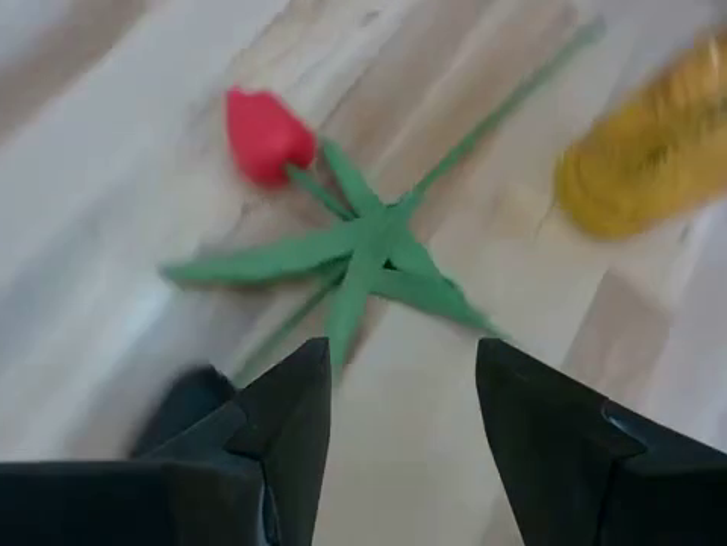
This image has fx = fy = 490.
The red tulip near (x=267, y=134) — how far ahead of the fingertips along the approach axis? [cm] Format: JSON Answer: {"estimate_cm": 11.6}
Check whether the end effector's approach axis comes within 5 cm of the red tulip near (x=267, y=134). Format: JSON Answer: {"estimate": false}
